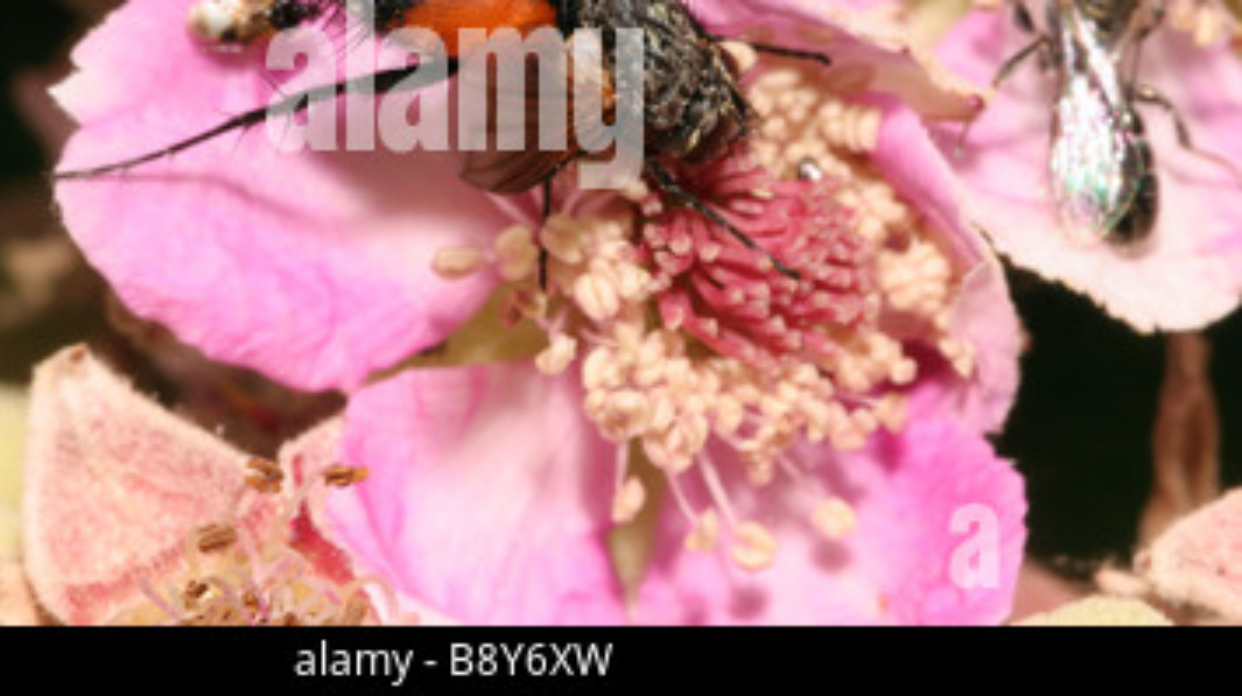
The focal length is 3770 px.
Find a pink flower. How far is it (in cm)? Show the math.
Position in the image: (610, 313)
Edges: (57, 194), (995, 424)
Size in pixels = √((995 − 57)² + (424 − 194)²) = 966 px
Real size ≈ 1.9 cm
Depth = focal length × real size ÷ size in pixels = 3770 × 1.9 ÷ 966 = 7.4 cm
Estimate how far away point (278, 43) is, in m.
0.07
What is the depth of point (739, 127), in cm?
7.1
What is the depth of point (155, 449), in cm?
6.9
